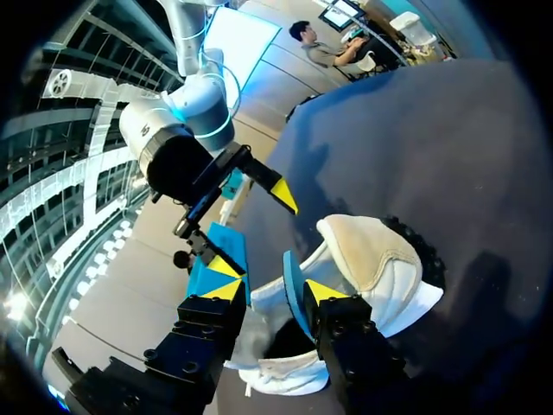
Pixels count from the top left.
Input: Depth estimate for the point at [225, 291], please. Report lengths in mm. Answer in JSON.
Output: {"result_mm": 99}
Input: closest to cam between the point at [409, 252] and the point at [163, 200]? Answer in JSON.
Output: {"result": "point at [409, 252]"}
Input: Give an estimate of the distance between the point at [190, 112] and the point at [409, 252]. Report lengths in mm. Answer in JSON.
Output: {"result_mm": 354}
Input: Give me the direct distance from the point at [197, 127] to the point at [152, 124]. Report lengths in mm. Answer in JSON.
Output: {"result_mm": 115}
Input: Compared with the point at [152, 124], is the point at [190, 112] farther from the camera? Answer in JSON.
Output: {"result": true}
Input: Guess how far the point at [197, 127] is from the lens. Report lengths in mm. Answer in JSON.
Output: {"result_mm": 301}
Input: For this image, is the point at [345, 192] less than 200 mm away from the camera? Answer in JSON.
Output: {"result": false}
